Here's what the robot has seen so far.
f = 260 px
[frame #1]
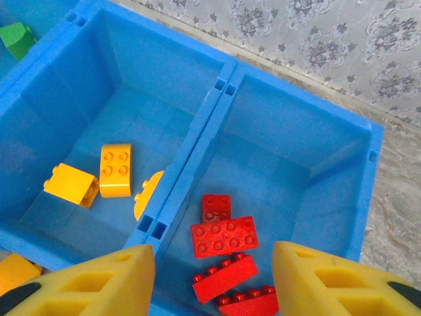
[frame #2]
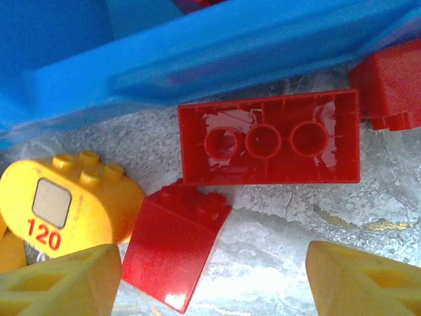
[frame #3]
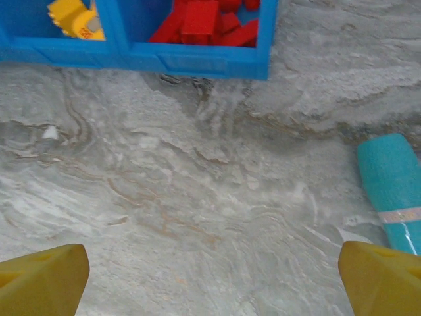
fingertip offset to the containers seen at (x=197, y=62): 0.6 inches to the left; 1.9 inches up; 8.1 inches forward.
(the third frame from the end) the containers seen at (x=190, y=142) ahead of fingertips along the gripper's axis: 4.9 inches.
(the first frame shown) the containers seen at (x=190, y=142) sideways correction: 0.7 inches to the left.
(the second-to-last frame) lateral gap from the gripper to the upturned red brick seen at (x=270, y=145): 0.8 inches to the right.
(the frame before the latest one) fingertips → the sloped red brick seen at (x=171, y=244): 0.7 inches.
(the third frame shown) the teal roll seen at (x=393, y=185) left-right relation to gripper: Right.
